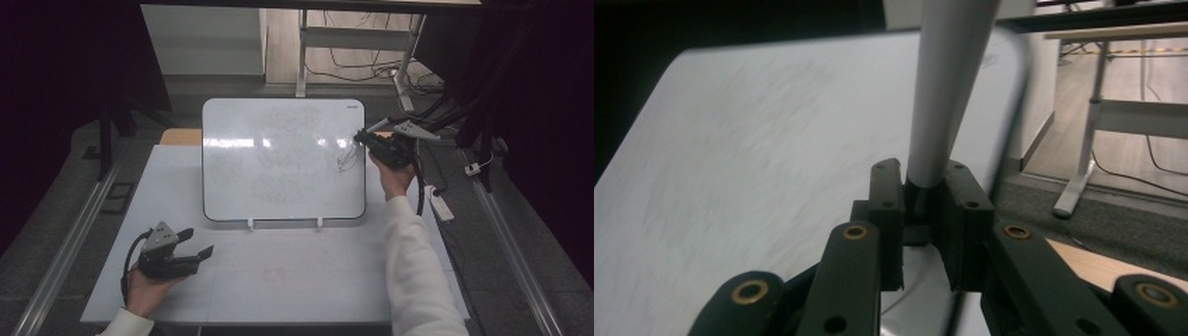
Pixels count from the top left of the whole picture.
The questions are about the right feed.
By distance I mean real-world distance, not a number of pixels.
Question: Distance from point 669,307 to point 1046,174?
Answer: 176.2 centimetres.

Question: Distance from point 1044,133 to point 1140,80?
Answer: 58.8 centimetres.

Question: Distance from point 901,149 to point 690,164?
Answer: 18.6 centimetres.

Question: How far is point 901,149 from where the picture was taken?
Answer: 13.7 centimetres.

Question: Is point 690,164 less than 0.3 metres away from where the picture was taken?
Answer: Yes.

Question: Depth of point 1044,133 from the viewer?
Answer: 202.2 centimetres.

